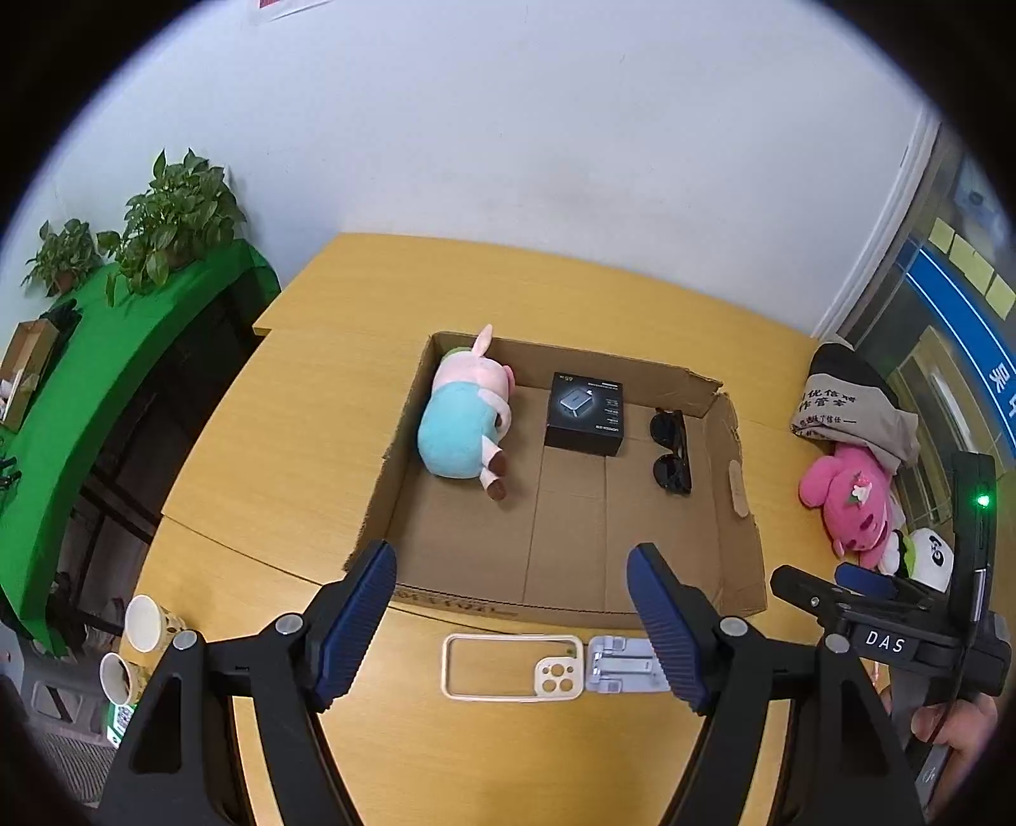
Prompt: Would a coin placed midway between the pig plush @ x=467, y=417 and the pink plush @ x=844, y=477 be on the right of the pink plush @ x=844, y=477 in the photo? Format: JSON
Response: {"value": "no"}

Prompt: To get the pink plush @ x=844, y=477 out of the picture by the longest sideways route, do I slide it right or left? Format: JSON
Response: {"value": "left"}

